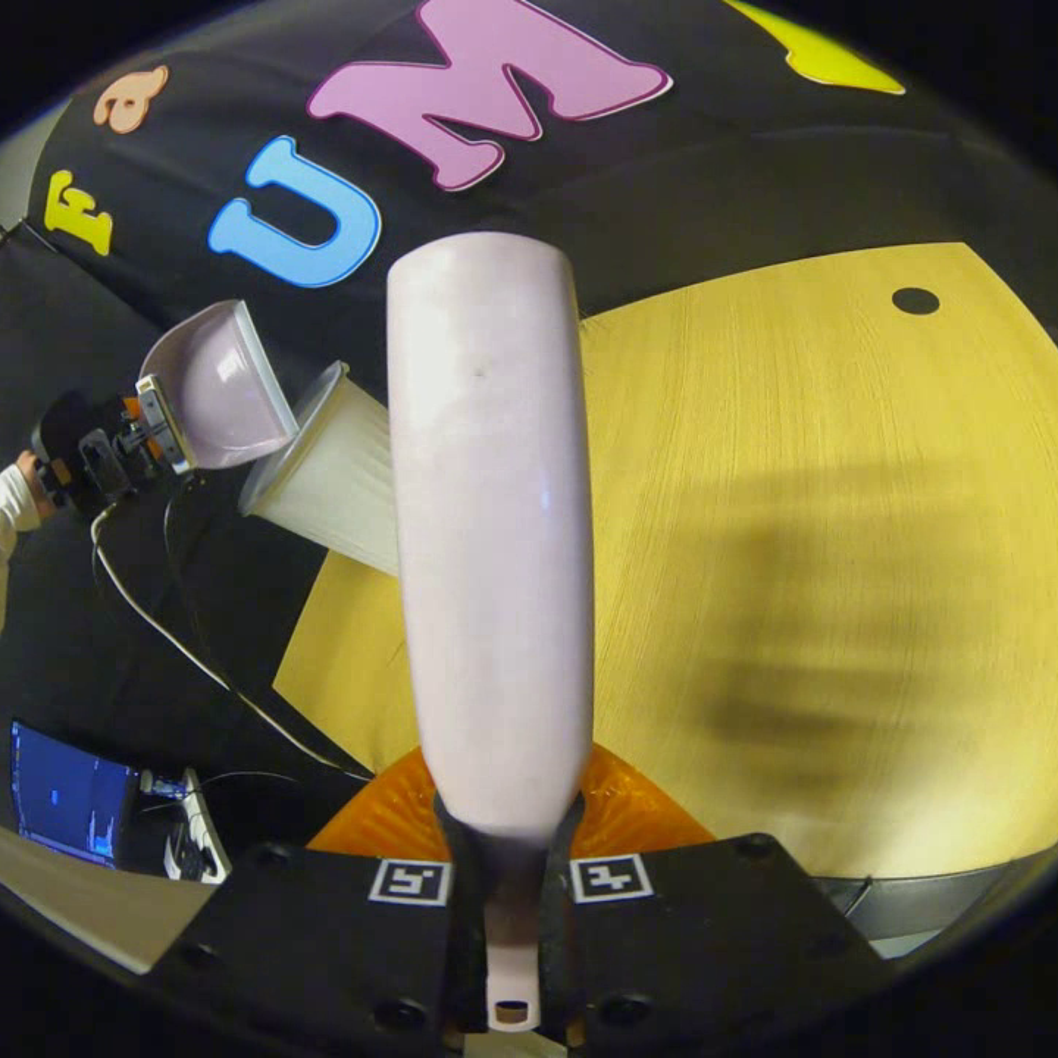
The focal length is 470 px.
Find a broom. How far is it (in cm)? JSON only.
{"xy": [492, 529], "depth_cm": 8.4}
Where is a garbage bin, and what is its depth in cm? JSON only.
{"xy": [331, 478], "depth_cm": 44.9}
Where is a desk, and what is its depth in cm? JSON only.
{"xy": [845, 588], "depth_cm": 25.9}
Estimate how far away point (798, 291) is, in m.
0.39
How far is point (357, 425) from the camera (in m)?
0.45
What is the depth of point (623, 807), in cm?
8.9
